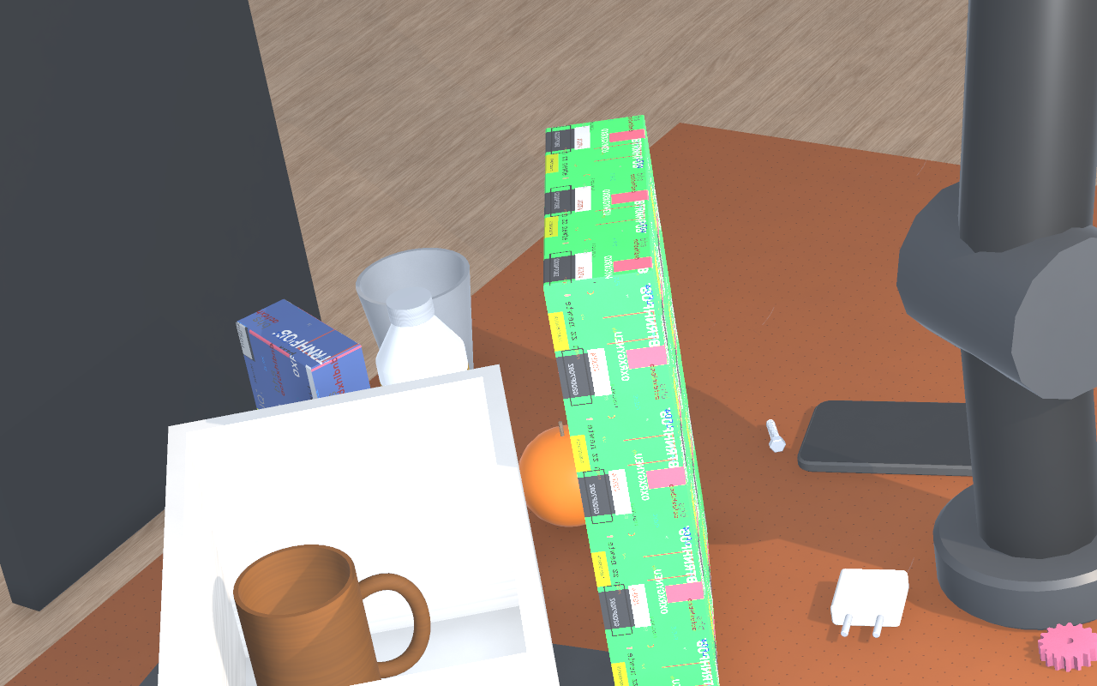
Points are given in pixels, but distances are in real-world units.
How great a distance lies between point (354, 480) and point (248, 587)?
0.315 ft

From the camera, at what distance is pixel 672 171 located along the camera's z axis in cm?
217.2

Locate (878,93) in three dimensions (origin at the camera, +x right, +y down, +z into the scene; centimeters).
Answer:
(52.2, -39.3, 426.4)

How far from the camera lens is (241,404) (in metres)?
3.618

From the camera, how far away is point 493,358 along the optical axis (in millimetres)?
1958

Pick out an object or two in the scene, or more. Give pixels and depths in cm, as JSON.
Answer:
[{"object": "mug", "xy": [321, 630], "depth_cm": 153.6}, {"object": "charger", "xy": [869, 598], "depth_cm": 161.2}]

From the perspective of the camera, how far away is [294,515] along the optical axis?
163.2cm

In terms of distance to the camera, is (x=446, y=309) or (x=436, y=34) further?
(x=436, y=34)

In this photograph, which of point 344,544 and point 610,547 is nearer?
point 610,547

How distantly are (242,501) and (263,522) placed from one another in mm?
20

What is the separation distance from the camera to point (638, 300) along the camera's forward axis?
1.432 m

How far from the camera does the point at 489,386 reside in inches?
62.47

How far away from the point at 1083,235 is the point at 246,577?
1.696 ft

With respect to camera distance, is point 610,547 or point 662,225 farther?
point 662,225

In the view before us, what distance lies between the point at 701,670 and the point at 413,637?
0.571ft

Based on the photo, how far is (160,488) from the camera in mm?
3514

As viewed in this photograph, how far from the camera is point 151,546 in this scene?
346.1 cm

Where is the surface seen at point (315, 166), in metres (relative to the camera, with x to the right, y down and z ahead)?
(-0.375, -0.284, 4.357)
